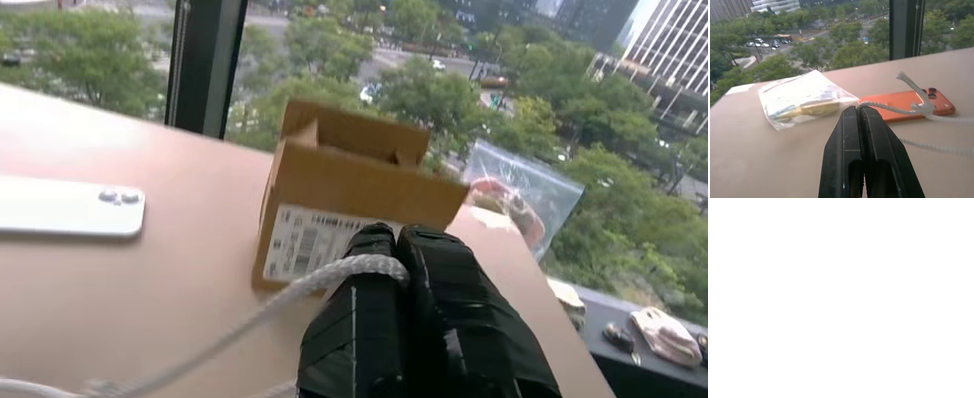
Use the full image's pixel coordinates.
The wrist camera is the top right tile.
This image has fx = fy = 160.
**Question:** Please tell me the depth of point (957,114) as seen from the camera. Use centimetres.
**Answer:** Around 27.9 centimetres

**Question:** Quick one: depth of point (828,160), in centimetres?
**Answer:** Around 6.1 centimetres

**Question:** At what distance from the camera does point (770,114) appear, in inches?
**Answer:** Around 13.6 inches

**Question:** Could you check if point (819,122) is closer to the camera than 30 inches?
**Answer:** Yes

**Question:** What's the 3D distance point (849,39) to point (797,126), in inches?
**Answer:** Around 39.0 inches

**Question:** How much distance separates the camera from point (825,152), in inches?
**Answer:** Around 2.5 inches

